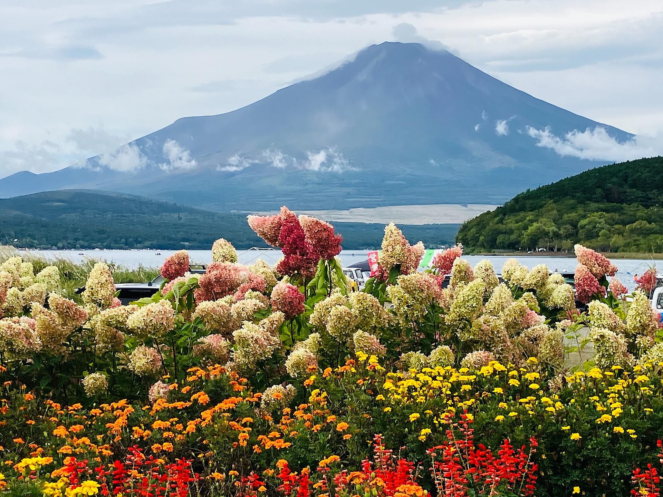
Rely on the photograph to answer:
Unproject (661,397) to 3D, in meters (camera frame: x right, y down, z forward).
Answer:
(1.70, 0.77, 4.09)

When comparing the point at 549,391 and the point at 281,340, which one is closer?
the point at 549,391

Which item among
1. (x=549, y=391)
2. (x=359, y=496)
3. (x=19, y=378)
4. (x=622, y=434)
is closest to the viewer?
(x=359, y=496)

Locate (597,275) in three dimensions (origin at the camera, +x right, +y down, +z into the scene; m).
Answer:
(2.01, 0.20, 5.98)

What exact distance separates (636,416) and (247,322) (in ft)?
7.30

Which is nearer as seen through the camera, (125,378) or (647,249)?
(125,378)

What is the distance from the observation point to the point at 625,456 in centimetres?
364

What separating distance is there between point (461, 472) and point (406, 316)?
159 centimetres

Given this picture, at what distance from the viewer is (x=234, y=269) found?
5758 mm

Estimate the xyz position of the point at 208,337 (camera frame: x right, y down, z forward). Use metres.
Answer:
(-0.81, 0.59, 5.22)

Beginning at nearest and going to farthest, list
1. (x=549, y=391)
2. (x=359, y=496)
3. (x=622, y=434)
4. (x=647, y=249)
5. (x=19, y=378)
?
(x=359, y=496) → (x=622, y=434) → (x=549, y=391) → (x=19, y=378) → (x=647, y=249)

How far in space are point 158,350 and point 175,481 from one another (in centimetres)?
162

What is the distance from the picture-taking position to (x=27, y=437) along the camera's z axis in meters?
4.54

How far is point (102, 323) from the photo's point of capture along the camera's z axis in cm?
499

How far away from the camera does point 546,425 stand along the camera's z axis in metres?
3.76

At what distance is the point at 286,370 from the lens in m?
4.97

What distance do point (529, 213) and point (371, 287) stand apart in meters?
66.3

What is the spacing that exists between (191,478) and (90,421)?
4.34 feet

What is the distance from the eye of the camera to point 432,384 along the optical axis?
161 inches

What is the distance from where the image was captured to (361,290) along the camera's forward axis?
5.32 m

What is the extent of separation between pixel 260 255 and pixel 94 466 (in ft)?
15.4

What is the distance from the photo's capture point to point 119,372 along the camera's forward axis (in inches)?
201

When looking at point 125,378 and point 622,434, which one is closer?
point 622,434
